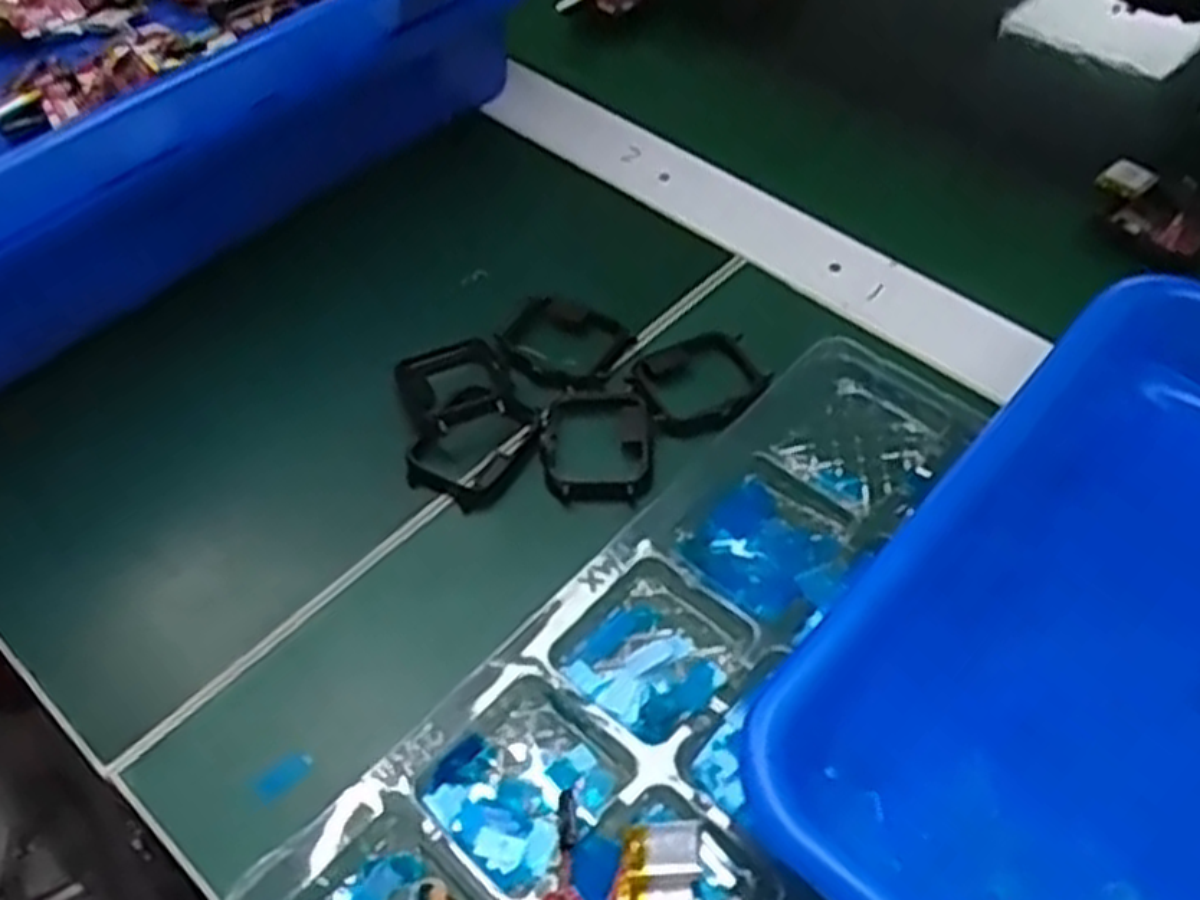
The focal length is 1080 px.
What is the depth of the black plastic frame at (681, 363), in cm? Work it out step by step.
Opposite edges: (649, 413), (747, 354)
True span ≈ 4.1 cm
Span in pixels = sqrt((747 - 649)^2 + (413 - 354)^2) = 114 px
Depth = focal length * true span / span in pixels = 1080 * 4.1 / 114 = 38.8 cm
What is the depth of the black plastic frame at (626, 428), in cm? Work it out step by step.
Opposite edges: (538, 448), (654, 448)
True span ≈ 4.0 cm
Span in pixels = 654 - 538 = 116 px
Depth = focal length * true span / span in pixels = 1080 * 4.0 / 116 = 37.2 cm
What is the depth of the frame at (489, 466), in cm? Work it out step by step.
Opposite edges: (404, 457), (541, 430)
True span ≈ 4.8 cm
Span in pixels = sqrt((541 - 404)^2 + (457 - 430)^2) = 140 px
Depth = focal length * true span / span in pixels = 1080 * 4.8 / 140 = 37.0 cm
